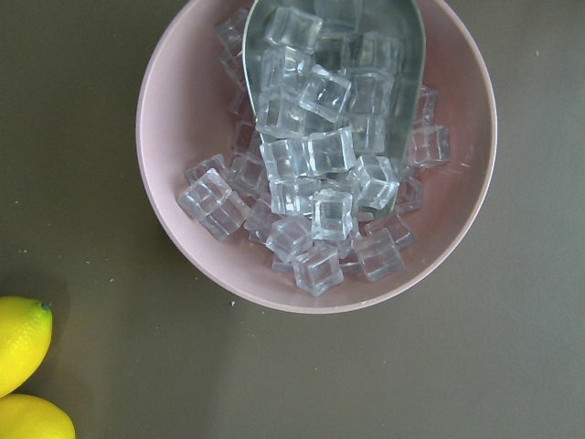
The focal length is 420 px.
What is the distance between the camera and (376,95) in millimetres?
242

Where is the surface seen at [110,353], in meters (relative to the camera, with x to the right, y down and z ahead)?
(-0.149, 0.110, 0.343)

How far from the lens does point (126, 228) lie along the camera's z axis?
338 millimetres

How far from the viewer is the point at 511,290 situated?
33.5 cm

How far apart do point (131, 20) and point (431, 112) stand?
0.785ft

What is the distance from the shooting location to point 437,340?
1.111 feet

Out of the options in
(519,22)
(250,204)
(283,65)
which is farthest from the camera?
(519,22)

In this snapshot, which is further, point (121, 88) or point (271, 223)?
point (121, 88)

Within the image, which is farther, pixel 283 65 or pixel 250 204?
pixel 250 204

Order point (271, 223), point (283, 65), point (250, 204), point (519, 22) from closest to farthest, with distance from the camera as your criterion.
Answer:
point (283, 65) → point (271, 223) → point (250, 204) → point (519, 22)

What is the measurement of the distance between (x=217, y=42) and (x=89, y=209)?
0.558 feet

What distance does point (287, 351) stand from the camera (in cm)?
34.1

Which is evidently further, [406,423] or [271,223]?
[406,423]

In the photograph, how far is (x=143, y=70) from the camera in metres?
0.33

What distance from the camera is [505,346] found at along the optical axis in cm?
33.8

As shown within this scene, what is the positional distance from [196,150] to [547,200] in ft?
0.89

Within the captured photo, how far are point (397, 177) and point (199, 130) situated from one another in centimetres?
14.0

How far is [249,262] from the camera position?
281mm

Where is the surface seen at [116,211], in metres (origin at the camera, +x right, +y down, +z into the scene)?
(-0.141, -0.005, 0.337)

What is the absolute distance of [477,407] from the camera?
0.34m

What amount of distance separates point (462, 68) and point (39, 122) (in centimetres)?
31.2

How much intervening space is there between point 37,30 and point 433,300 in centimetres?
37.9

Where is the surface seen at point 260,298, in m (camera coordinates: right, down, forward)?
(-0.019, 0.046, 0.240)
